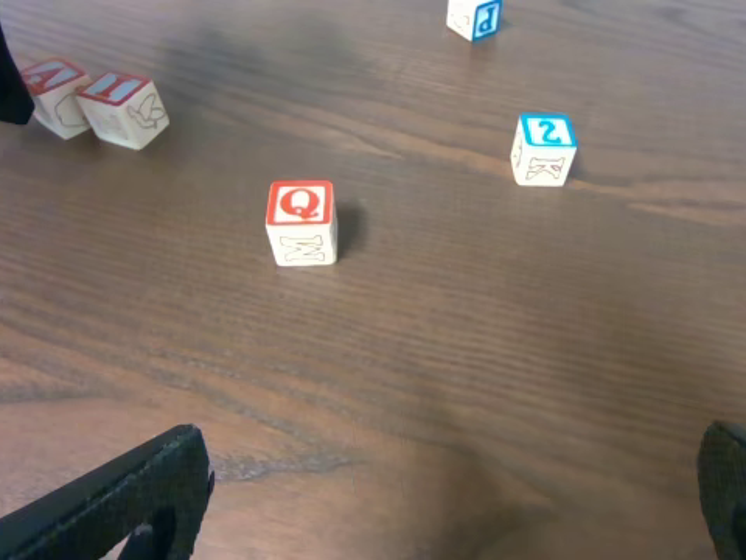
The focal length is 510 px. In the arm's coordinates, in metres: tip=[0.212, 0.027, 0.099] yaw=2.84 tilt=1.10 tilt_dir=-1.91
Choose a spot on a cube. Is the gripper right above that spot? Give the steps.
Cube: at (300, 224)
Spot straight below the gripper: below the image
Error right in the image ≈ -0.063 m
Error up in the image ≈ 0.132 m
Image right, in the arm's axes = (cos(yaw), sin(yaw)) = (cos(2.84), sin(2.84)) = (-0.955, 0.297)
Image up, in the arm's axes = (-sin(yaw), cos(yaw)) = (-0.297, -0.955)
Move = error right × image right + error up × image up = -0.063 × (-0.955, 0.297) + 0.132 × (-0.297, -0.955) = (0.021, -0.145) m
Goal = tip + move = (0.212, 0.027) + (0.021, -0.145) = (0.233, -0.118) m
Length of the move = √(0.021² + (-0.145)²) = 0.147 m
Lined up (within 0.02 m)? 0.147 ≥ 0.02, so no
